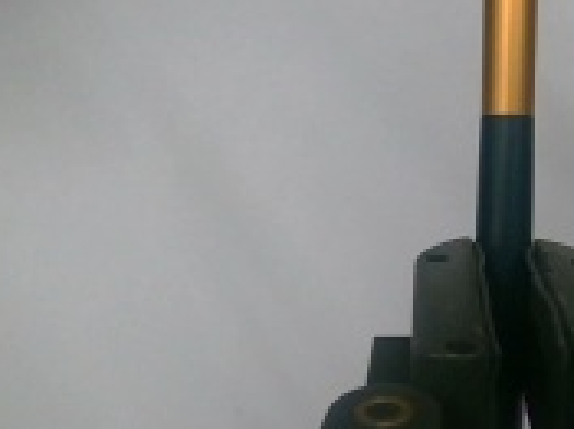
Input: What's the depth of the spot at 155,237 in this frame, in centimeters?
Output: About 22.9 centimetres
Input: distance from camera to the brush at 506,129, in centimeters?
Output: About 9.2 centimetres
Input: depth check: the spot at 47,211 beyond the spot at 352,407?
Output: Yep
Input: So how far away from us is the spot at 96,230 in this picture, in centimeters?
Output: About 23.5 centimetres
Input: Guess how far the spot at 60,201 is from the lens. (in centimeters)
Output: About 24.2 centimetres
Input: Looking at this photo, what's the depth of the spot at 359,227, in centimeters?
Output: About 21.5 centimetres
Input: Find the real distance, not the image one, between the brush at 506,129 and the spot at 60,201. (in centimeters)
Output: About 17.9 centimetres
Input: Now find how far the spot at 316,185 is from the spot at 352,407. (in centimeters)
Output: About 15.6 centimetres
